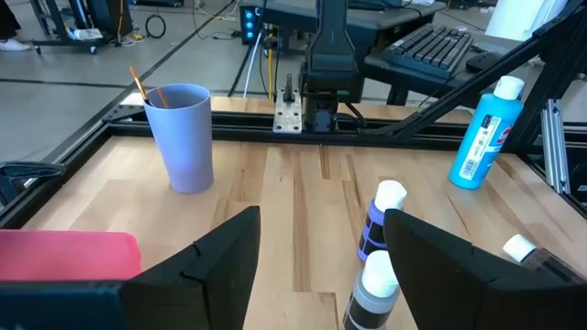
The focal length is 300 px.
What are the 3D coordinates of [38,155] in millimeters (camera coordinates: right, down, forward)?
(-1592, -77, 1817)

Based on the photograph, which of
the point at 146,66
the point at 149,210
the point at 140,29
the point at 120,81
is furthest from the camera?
the point at 140,29

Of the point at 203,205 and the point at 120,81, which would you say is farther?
the point at 120,81

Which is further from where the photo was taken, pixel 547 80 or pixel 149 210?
pixel 547 80

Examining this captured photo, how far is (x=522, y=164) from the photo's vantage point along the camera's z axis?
1.698ft

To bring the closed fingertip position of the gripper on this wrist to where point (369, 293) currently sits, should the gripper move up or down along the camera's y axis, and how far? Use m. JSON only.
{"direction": "down", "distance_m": 0.075}

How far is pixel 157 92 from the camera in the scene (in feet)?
1.177

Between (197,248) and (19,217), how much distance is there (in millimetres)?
402

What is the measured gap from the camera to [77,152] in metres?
0.437

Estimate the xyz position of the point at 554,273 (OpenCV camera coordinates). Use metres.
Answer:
(0.267, 0.110, 0.304)

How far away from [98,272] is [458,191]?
46.8cm

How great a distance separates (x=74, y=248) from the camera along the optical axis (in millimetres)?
263

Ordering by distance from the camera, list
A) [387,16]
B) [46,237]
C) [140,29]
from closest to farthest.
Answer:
1. [46,237]
2. [387,16]
3. [140,29]

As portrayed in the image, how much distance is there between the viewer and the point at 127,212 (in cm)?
37.2

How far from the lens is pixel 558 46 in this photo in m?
0.443

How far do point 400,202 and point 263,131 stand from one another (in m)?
0.297

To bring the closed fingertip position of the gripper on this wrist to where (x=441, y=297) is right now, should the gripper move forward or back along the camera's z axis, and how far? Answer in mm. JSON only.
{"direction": "back", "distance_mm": 38}

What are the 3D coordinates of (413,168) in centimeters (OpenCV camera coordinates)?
(19.2, 0.1, 48.8)

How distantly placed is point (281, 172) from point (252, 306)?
0.702 ft

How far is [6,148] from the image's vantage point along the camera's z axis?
6.091ft

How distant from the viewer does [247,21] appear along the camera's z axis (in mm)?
3627

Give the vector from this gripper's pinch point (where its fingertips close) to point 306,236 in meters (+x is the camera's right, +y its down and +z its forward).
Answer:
(0.003, 0.063, 0.249)

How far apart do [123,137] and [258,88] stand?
2369 mm

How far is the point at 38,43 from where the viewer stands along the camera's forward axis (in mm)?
3232

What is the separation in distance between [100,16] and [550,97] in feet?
14.250

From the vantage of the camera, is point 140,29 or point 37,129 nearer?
point 37,129

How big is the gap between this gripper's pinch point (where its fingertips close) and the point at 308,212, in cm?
28.5
